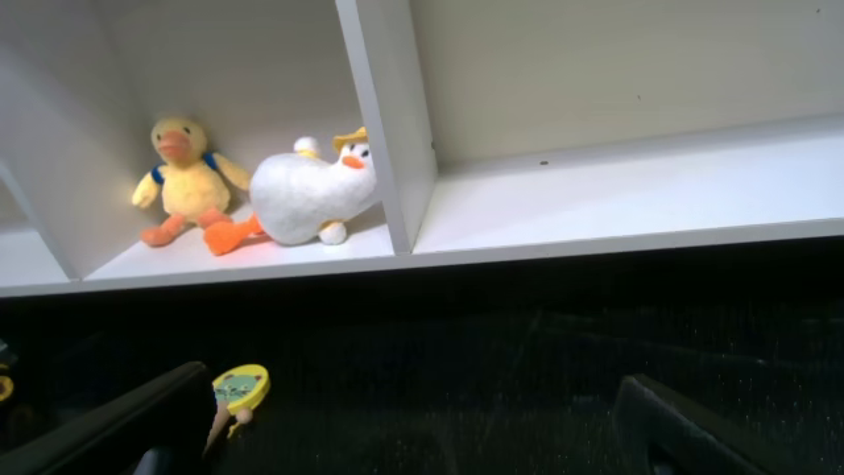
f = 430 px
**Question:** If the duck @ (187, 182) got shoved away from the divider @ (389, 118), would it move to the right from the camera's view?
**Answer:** no

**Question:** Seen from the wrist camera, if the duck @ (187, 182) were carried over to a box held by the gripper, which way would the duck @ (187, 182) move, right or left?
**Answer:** right

